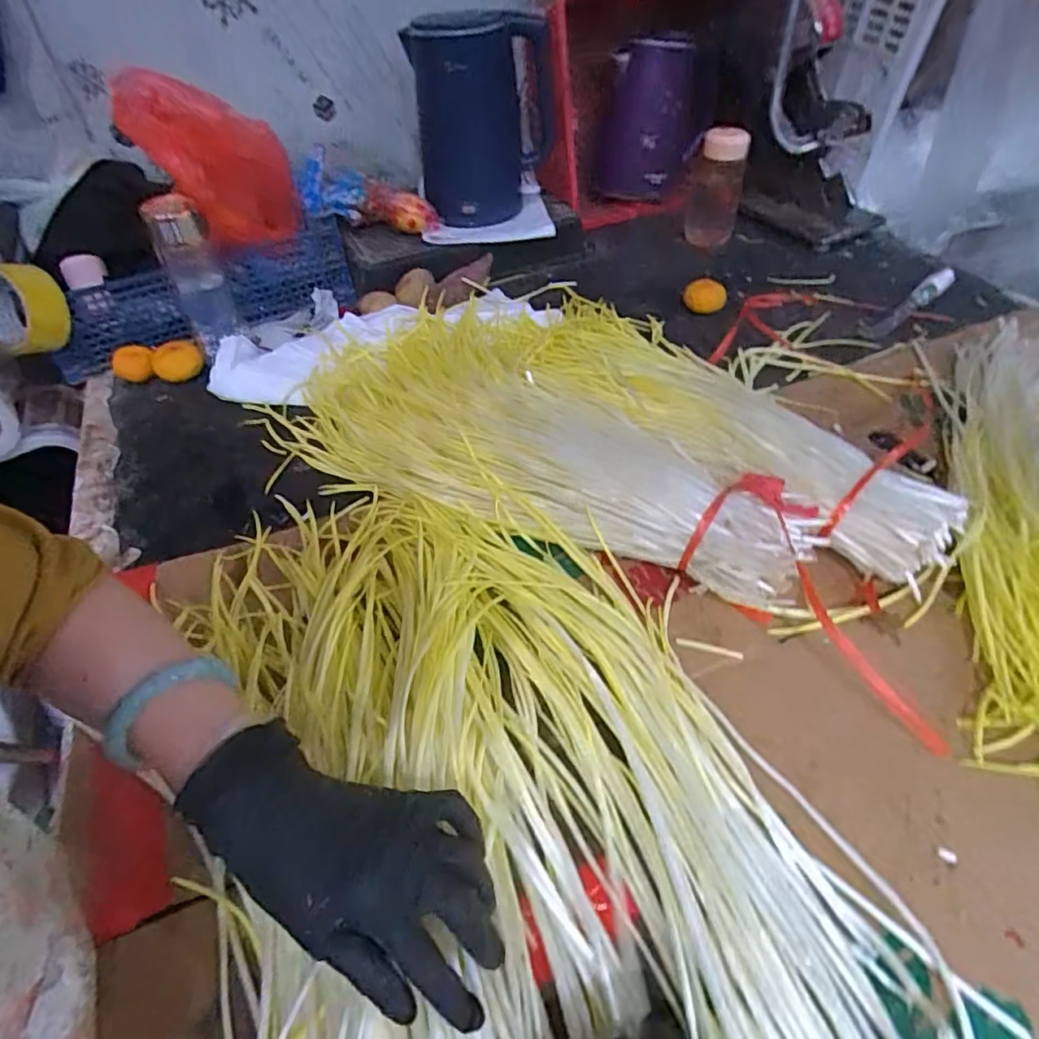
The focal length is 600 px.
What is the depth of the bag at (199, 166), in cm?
69.9
